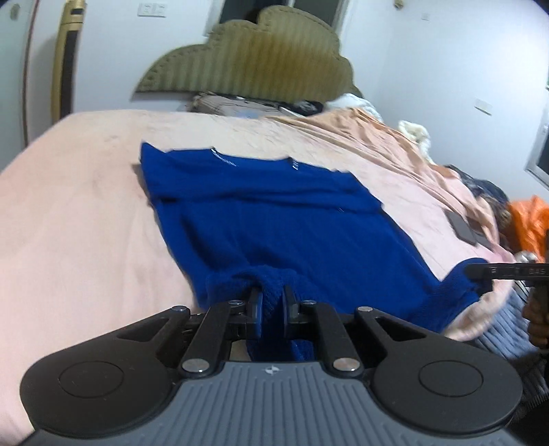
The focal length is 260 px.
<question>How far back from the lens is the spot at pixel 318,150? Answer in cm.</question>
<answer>72.9 cm</answer>
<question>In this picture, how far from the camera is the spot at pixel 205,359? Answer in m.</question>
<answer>0.061 m</answer>
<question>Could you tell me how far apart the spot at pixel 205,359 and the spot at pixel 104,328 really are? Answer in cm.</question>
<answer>16.1 cm</answer>
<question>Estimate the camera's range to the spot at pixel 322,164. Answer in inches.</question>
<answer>24.4 in</answer>
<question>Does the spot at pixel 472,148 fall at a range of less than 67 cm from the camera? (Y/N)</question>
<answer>N</answer>
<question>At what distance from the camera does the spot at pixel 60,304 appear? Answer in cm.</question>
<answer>16.0 cm</answer>
